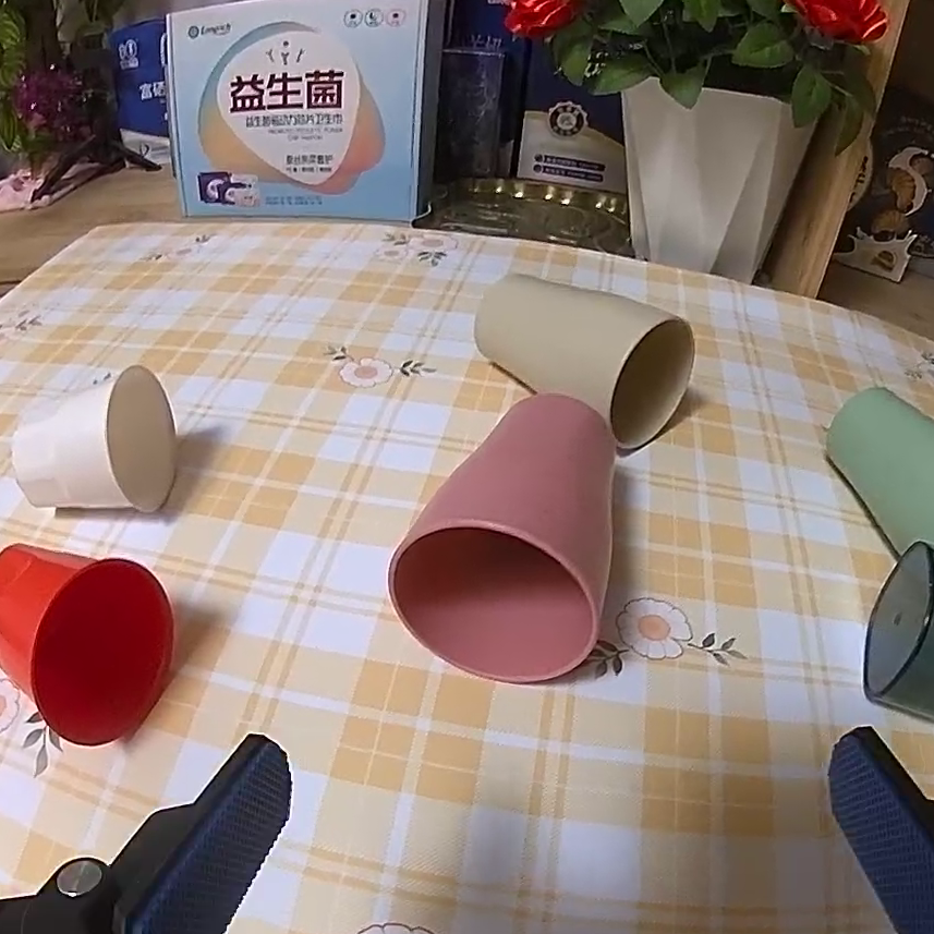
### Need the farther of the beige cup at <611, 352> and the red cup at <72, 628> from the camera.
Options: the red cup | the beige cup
the beige cup

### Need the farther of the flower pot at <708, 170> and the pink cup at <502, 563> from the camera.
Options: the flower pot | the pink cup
the flower pot

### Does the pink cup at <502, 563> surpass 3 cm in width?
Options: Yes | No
Yes

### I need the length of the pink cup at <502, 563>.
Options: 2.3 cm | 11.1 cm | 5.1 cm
11.1 cm

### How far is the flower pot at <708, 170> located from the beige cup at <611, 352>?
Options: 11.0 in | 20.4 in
11.0 in

